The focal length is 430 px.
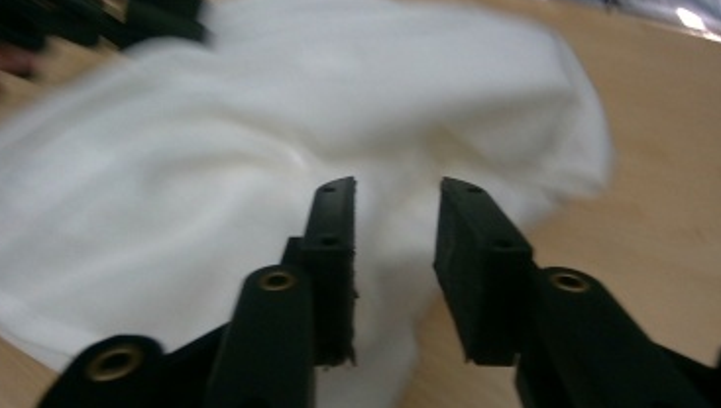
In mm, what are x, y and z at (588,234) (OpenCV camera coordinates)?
(134, 18, 252)

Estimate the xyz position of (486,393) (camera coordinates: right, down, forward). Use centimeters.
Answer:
(5.6, 8.5, 19.4)

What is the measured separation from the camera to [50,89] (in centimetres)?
33.6

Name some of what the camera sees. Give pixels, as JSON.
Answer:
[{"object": "white towel", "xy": [264, 157]}]

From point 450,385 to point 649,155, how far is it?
8.49 inches

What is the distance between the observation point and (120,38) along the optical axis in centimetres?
18.9

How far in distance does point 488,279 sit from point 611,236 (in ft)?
0.710

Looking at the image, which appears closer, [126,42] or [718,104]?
[126,42]

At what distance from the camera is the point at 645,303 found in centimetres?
22.5

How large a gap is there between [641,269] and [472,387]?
0.122 meters

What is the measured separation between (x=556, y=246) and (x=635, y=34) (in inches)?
10.53

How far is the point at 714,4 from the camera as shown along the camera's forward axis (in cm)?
161.8

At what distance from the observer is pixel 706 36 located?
1.263ft

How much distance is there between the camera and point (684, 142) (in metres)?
0.299

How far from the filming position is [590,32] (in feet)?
1.280

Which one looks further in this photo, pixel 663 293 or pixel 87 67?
pixel 87 67

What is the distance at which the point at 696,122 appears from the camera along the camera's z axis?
312 mm

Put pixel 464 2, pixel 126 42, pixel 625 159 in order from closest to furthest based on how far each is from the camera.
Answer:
pixel 126 42 → pixel 625 159 → pixel 464 2
